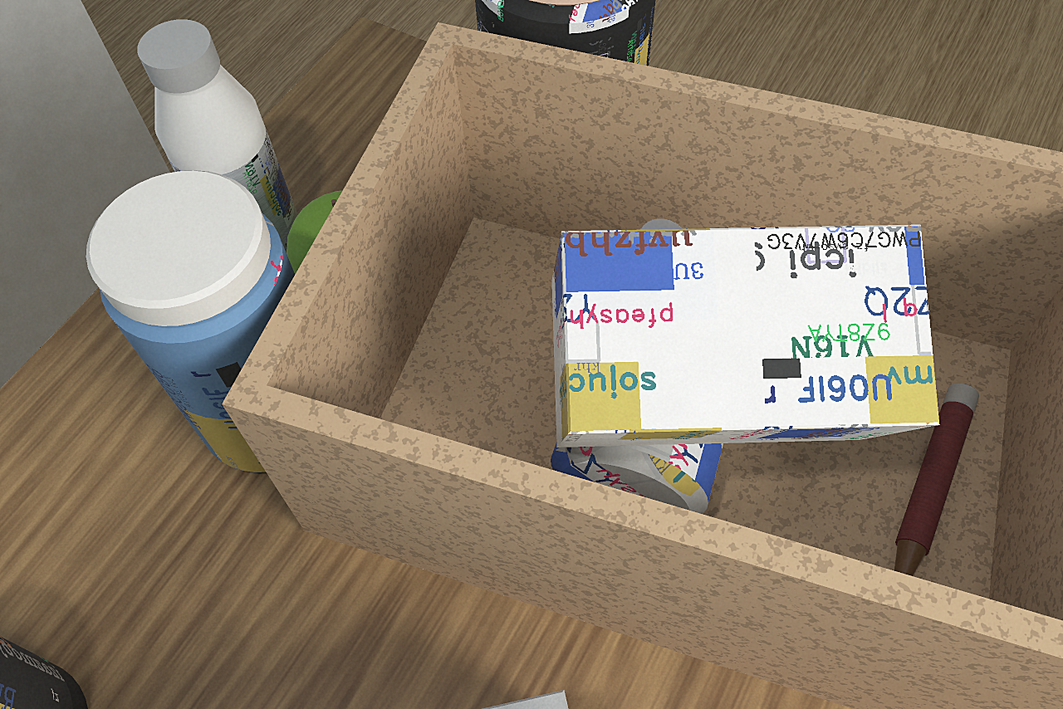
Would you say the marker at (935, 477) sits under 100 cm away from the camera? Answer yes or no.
Yes.
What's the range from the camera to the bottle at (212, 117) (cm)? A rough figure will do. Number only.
40
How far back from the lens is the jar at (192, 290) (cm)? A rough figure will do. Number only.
32
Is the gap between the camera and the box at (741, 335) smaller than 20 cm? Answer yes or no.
No.
